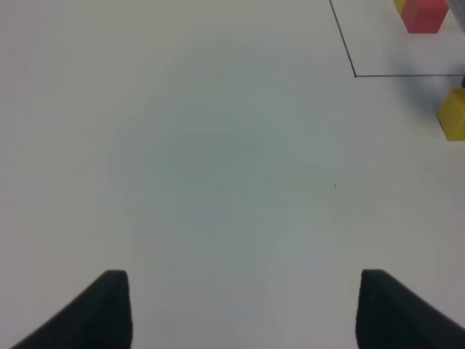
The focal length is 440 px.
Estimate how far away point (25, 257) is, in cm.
36.6
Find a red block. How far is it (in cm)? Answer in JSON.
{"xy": [423, 16], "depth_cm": 54.6}
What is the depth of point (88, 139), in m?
0.44
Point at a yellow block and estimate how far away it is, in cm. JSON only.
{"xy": [451, 114], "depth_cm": 45.9}
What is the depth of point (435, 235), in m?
0.39
